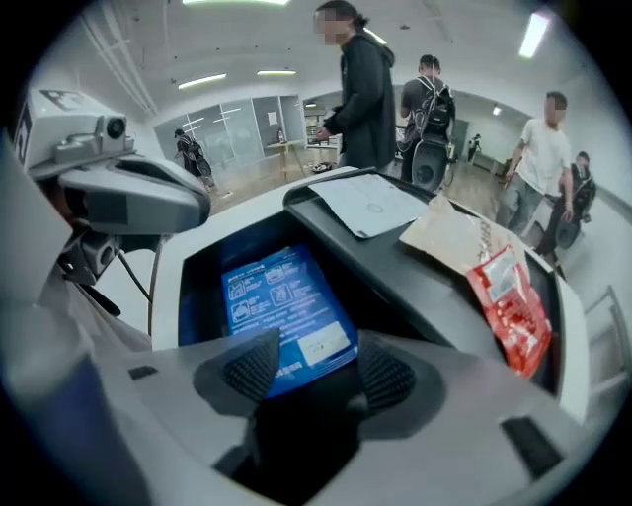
[request] Find the blue packet. Give the pixel, then the depth in cm.
[reply] (283,305), 12 cm
